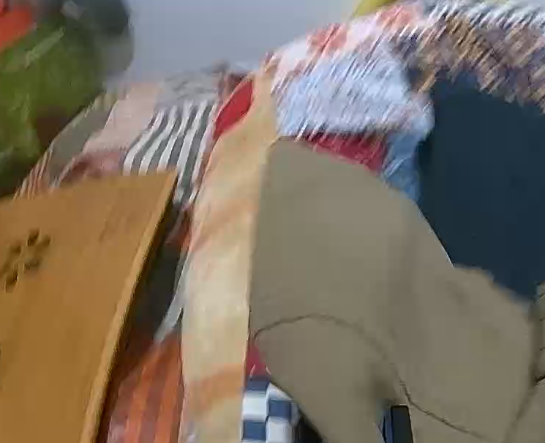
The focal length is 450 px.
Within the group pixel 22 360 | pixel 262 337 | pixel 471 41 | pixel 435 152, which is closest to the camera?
pixel 262 337

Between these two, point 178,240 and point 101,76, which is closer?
point 178,240

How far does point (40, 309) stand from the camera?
365mm

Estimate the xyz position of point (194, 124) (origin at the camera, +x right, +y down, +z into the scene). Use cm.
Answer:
(-10.8, -13.2, 60.0)

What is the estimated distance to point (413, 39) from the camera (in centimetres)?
39.0

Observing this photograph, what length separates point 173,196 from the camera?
0.452 m

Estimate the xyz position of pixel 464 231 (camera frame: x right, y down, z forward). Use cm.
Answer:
(9.2, 0.3, 20.4)

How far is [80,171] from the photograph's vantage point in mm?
561

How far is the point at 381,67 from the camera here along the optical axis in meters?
0.378

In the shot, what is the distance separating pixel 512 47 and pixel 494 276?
0.308 m

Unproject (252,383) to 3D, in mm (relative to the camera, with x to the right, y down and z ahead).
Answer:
(-13, 88, 237)

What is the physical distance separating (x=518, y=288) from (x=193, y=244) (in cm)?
25.4

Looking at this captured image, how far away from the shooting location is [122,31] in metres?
1.255

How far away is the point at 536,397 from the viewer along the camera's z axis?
136mm

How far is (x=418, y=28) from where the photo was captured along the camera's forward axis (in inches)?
15.77

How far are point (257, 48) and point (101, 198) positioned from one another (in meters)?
0.937

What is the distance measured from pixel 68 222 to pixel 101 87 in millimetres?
1053

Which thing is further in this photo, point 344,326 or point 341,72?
point 341,72

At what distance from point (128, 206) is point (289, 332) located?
1.245ft

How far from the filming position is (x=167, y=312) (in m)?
0.396

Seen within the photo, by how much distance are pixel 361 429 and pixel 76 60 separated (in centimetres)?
137.5

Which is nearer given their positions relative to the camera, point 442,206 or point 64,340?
point 442,206

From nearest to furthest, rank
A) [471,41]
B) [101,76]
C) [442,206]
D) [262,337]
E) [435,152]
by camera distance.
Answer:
[262,337]
[442,206]
[435,152]
[471,41]
[101,76]
